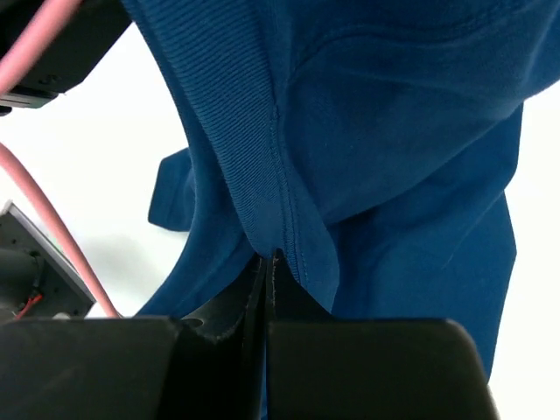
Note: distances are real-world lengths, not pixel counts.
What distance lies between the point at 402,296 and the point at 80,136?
0.409m

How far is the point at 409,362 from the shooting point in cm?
3.1

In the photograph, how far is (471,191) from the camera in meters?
0.224

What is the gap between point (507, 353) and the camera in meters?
0.228

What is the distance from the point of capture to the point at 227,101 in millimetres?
91

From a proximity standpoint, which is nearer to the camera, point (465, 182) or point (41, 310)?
point (465, 182)

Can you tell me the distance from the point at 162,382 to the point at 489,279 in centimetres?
25.4

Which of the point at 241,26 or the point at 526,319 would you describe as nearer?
the point at 241,26

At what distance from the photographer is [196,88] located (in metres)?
0.084

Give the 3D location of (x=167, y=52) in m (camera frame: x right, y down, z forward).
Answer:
(-0.025, -0.036, 0.076)

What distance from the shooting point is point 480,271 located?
23.3 centimetres

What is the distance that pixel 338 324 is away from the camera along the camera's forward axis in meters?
0.033

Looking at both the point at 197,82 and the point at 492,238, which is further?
the point at 492,238

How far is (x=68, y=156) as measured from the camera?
41.9 centimetres

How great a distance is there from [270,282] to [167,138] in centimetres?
31.0

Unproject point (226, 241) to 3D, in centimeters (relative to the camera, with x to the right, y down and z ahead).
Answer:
(-2.1, 1.1, 13.3)

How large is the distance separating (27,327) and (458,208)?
0.779 feet
